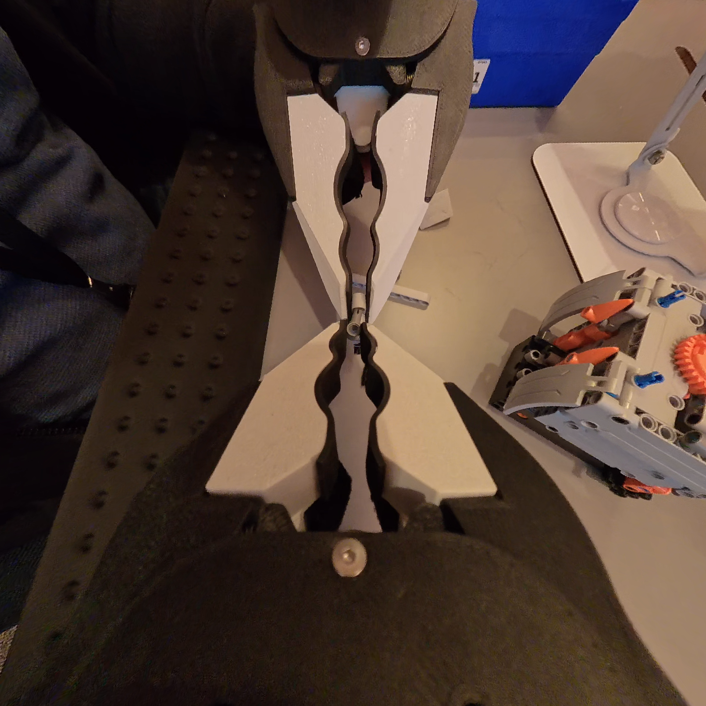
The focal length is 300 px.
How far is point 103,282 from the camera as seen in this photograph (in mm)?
218

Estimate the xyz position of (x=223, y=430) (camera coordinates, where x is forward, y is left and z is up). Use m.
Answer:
(0.077, 0.034, -0.020)

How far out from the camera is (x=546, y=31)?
0.278 meters

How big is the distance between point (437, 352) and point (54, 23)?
372mm

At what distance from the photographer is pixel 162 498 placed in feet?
0.201

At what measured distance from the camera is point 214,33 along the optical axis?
207mm

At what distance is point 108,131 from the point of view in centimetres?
27.1

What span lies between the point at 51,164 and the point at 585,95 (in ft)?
1.803

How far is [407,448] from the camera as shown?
73 mm

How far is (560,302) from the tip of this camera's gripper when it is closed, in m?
0.144

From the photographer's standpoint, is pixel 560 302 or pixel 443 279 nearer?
pixel 560 302

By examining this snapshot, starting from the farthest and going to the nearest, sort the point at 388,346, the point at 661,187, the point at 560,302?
the point at 661,187, the point at 560,302, the point at 388,346

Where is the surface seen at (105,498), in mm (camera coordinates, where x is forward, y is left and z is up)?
(170, 142, -83)

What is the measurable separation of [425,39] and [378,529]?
0.248 meters

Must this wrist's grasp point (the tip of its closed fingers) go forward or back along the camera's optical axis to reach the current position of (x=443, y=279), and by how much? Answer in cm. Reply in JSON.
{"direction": "forward", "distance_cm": 10.8}

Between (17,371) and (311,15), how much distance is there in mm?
241

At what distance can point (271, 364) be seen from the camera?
225 millimetres

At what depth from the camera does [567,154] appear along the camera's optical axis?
1.052 ft

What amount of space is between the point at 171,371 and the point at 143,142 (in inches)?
10.18

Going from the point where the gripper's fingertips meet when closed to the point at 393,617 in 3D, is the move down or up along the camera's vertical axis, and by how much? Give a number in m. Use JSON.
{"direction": "down", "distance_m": 0.053}

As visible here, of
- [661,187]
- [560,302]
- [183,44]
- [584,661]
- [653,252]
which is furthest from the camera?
[661,187]

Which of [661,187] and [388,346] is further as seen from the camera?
[661,187]

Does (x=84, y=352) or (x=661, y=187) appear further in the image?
(x=661, y=187)

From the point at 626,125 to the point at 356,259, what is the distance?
0.379m

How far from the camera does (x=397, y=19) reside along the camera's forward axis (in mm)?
115

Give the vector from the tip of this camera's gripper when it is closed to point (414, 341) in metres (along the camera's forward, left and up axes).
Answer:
(0.086, -0.049, -0.006)

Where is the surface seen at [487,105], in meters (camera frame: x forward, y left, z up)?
(0.344, -0.156, 0.287)
